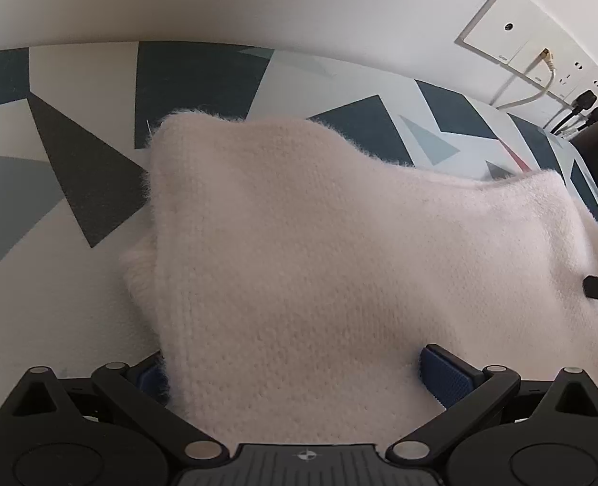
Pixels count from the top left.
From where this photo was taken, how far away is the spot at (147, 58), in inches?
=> 8.6 in.
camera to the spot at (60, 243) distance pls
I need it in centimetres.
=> 14.7 cm.
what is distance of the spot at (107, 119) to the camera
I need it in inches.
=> 7.3 in.
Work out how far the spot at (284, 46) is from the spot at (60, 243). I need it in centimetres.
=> 23.9 cm.
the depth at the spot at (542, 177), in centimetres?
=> 25.7 cm.
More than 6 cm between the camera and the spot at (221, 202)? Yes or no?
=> Yes.
